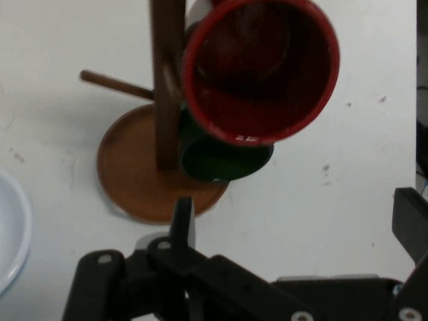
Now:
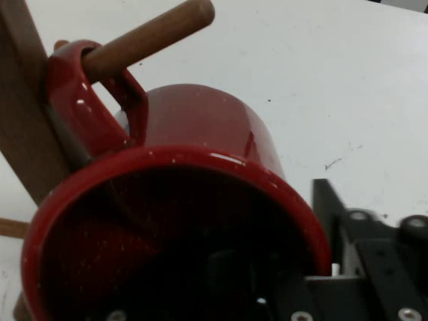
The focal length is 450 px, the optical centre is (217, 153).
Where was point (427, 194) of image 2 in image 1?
[377, 91]
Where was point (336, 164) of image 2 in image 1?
hidden
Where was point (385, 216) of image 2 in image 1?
[349, 104]
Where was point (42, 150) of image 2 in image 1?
[174, 12]
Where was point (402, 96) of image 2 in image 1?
[358, 21]
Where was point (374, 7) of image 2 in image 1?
out of view
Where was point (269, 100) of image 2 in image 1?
hidden
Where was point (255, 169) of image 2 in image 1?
[306, 7]
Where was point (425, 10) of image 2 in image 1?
out of view
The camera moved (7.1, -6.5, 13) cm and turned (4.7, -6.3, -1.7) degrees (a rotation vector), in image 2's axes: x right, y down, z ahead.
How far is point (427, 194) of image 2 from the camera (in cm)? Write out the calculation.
Same point in image 1: (377, 91)
Lens distortion: small
With the camera's turn undone = (377, 91) rotated by (-4.7, 6.3, 1.7) degrees = (435, 132)
Shift in y = 132 − 194 = -62 px
Pixels from centre = 132 − 153 = -21 px
Depth = (focal length × move down − pixels from centre × move ahead) ÷ shift = (450 × (-6.5) − (-21) × 13) ÷ (-62) = (-2925 − (-273)) ÷ (-62) = -2652 ÷ (-62) = 42.8 cm
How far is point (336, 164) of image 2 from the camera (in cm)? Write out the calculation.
Same point in image 1: hidden, so can't triangulate
Depth ≈ 44.7 cm
